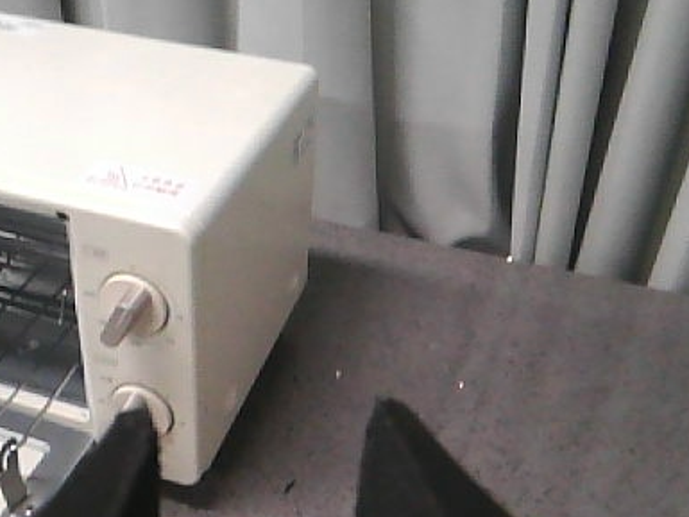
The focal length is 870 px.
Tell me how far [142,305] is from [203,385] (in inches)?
2.70

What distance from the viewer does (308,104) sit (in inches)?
21.09

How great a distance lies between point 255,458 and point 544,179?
1.102 ft

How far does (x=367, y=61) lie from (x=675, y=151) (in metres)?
0.25

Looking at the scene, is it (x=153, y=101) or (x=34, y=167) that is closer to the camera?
(x=34, y=167)

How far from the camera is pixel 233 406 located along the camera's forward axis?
525 millimetres

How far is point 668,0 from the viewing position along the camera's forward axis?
0.64m

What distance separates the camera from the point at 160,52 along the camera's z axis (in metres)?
0.55

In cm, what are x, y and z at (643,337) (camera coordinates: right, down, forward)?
(21.9, 5.8, 67.4)

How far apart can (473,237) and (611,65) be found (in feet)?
0.62

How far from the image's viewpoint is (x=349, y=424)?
580 millimetres

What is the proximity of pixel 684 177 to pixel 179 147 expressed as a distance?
0.43m

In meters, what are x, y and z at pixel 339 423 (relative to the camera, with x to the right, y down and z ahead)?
(-0.004, 0.108, 0.580)

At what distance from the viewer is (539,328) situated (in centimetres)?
67.4

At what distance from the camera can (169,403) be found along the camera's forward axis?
1.499 ft

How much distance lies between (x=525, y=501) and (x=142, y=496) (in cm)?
47.2

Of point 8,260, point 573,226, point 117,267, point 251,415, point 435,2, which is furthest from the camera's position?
point 573,226

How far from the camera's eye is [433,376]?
2.048 ft

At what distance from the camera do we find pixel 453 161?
755 mm

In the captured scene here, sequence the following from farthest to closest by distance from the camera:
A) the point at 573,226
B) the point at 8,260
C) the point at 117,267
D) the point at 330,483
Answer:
1. the point at 573,226
2. the point at 8,260
3. the point at 330,483
4. the point at 117,267

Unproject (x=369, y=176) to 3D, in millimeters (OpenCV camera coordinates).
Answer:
(21, -71, 757)

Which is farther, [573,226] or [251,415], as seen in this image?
[573,226]

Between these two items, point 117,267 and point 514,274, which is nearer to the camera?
point 117,267
